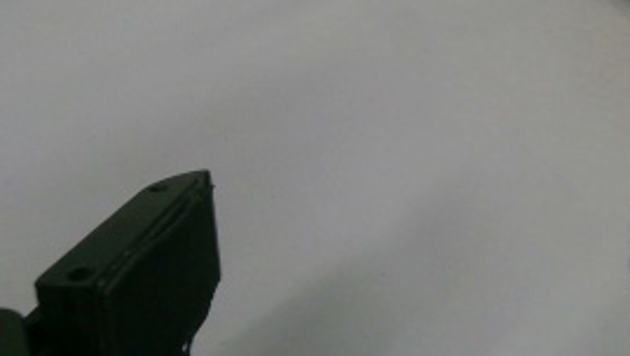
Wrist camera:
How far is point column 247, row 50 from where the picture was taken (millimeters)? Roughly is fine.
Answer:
200
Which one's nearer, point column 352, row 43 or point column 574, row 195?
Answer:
point column 574, row 195
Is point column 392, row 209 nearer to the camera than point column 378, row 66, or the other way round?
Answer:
point column 392, row 209
